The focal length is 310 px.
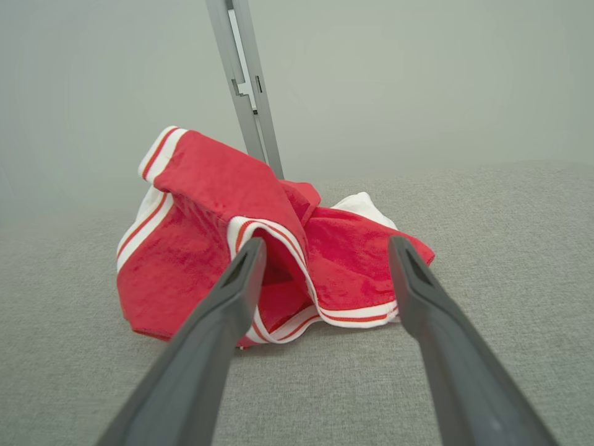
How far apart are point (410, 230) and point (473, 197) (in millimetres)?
108

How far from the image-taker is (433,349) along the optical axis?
0.231ft

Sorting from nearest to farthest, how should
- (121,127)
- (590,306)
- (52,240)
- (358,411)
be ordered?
(358,411) < (590,306) < (52,240) < (121,127)

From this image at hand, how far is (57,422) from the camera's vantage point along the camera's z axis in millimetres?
212

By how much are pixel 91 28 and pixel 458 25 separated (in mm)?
777

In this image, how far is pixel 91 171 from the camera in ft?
2.79

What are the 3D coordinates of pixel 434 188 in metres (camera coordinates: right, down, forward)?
(0.180, -0.045, 0.389)

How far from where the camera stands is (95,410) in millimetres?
214

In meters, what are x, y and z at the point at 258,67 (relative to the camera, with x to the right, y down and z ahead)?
(-0.084, -0.342, 0.674)

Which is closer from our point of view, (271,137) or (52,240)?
(52,240)

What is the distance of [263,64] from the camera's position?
670 mm

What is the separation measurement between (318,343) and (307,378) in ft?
0.09

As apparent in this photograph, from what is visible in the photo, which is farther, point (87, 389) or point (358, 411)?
point (87, 389)

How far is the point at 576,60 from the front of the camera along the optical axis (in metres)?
0.59

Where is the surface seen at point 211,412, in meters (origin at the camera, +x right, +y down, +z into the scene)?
(-0.018, 0.041, 0.067)

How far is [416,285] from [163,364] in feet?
0.21

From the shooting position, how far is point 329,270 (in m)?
0.25

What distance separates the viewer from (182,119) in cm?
74.8

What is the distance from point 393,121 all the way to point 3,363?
2.424ft

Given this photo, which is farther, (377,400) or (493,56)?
(493,56)

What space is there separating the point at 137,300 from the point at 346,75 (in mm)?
626

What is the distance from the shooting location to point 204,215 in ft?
0.63

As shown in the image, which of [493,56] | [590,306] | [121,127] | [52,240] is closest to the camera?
[590,306]
